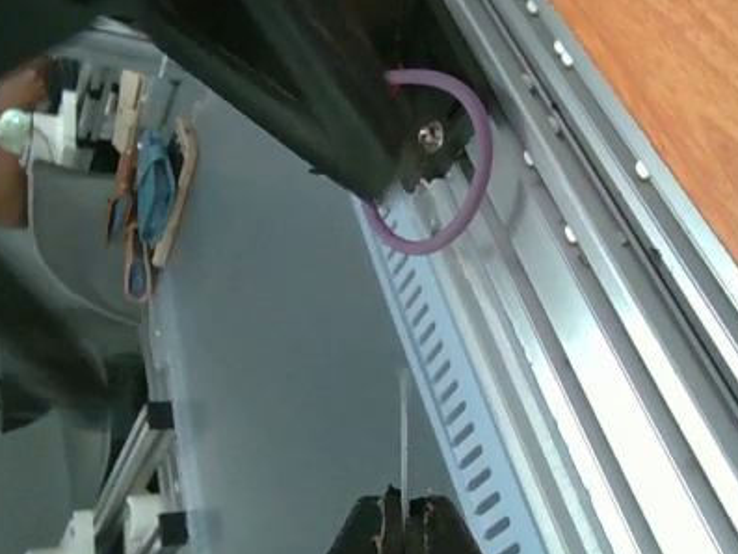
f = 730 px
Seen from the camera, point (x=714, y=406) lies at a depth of twenty-three centimetres.
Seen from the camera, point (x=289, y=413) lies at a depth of fifty centimetres.
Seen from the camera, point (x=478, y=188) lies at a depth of thirty-two centimetres.
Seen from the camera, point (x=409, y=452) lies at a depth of thirty-seven centimetres.
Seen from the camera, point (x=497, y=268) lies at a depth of thirty-two centimetres.
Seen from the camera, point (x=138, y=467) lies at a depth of seventy-seven centimetres.
